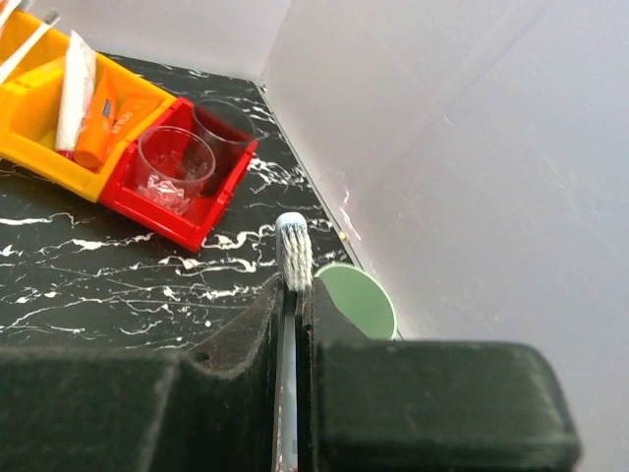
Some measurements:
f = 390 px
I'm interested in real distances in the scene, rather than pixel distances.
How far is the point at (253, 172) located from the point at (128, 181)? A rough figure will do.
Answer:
Straight line: 22 cm.
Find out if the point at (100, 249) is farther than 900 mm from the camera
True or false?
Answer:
False.
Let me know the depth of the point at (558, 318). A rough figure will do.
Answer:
The depth is 43 cm.
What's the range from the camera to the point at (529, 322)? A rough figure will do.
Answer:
It's roughly 45 cm from the lens.
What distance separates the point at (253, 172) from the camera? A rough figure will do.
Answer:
Approximately 62 cm.
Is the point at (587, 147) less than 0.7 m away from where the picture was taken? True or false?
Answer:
True.
